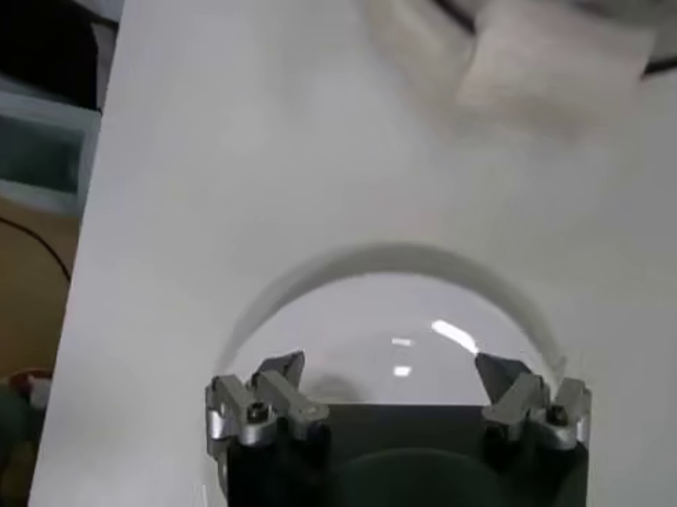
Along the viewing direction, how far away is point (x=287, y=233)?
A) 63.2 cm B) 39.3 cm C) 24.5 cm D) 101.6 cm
B
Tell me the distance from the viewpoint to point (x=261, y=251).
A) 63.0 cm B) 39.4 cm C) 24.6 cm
B
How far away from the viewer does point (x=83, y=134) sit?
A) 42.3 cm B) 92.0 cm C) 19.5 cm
B
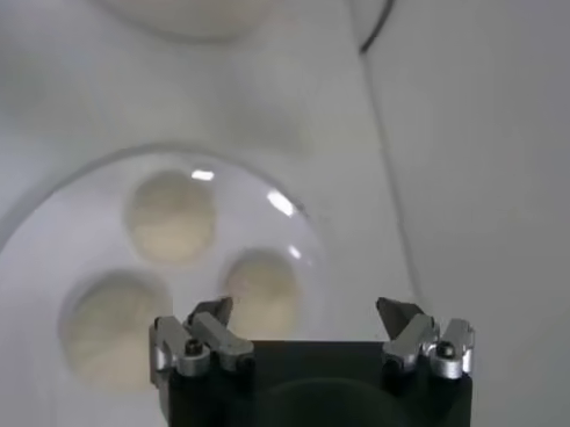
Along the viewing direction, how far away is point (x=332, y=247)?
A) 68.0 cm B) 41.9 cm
B
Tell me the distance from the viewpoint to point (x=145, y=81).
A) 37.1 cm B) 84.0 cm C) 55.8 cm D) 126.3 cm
A
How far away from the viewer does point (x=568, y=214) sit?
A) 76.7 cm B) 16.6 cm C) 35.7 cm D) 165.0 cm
C
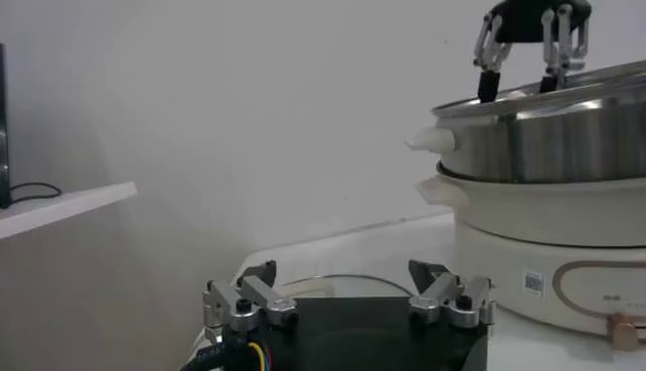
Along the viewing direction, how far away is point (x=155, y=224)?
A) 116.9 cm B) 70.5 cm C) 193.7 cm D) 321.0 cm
B
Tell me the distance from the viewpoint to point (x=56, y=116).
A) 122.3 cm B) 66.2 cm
B
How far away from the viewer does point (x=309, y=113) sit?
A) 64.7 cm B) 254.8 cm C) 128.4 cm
A
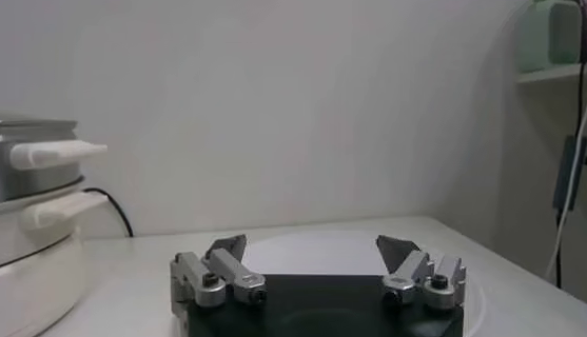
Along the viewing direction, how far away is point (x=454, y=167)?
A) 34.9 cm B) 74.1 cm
B
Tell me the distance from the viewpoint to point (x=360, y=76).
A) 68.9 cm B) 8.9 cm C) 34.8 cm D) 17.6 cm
A
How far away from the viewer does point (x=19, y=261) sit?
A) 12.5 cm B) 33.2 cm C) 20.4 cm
B
